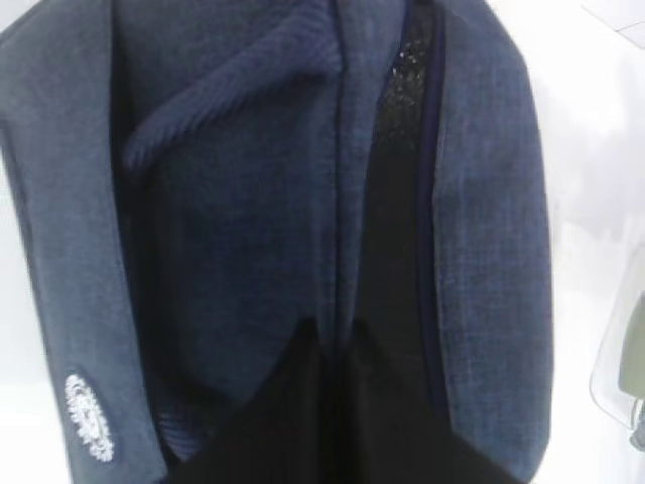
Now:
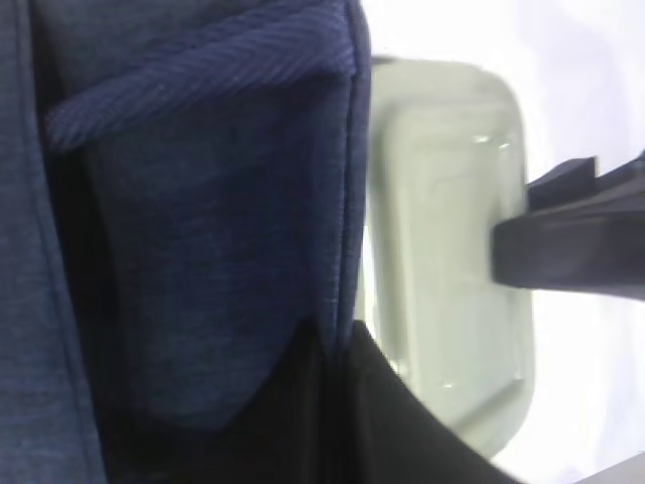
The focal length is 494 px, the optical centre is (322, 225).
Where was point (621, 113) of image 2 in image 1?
out of view
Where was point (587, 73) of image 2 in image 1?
out of view
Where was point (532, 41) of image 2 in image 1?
[628, 178]
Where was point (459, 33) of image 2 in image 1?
[573, 159]
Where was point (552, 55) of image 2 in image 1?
[642, 194]
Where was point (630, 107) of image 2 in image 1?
out of view
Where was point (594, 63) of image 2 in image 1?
out of view
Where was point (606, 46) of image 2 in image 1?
out of view
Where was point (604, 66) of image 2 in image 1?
out of view
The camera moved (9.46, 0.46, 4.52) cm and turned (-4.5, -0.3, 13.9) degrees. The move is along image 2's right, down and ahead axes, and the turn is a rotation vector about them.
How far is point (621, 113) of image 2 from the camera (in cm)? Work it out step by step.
In image 1: out of view, so can't triangulate
Depth by eye ≈ 47.5 cm
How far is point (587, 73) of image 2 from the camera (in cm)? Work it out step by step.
In image 1: out of view, so can't triangulate
Depth by eye ≈ 46.0 cm
